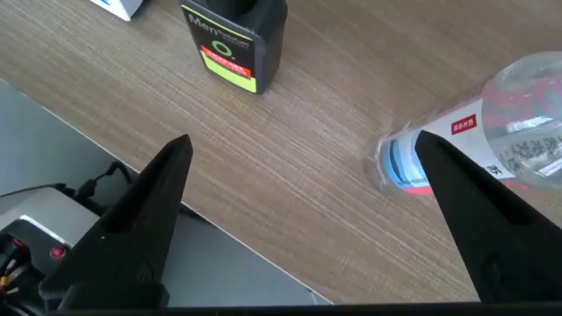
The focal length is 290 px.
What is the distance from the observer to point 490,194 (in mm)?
87

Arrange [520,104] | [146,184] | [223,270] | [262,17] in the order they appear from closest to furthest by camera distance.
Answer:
[146,184] → [520,104] → [262,17] → [223,270]

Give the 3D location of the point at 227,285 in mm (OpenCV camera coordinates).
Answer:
(-183, 446, 984)

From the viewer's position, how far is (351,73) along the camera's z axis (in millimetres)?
284

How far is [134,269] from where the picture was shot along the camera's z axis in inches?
2.84

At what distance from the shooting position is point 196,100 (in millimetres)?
266

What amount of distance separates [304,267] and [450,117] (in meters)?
0.17

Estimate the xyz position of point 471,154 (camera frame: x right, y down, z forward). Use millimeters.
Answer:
(91, -1, 135)

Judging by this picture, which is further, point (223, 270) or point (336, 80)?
point (223, 270)

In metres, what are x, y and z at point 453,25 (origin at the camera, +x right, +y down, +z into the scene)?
(0.182, -0.139, 0.301)

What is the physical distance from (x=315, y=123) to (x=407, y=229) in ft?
0.43

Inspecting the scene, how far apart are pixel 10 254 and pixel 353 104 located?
2.903 ft

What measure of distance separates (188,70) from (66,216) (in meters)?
0.64

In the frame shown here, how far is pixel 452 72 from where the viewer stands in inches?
11.56

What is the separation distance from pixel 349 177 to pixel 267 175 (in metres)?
0.08

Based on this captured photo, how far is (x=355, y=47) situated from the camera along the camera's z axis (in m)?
0.29

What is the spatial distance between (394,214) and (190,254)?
0.89m

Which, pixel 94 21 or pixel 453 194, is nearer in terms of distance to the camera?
pixel 453 194

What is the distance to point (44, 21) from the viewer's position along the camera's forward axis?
26.3cm

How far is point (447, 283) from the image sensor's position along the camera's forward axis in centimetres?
25.8

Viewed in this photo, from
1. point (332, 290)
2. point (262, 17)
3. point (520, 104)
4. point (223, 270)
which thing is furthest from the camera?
point (223, 270)

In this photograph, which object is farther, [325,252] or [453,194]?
[325,252]

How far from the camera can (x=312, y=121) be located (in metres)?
0.27
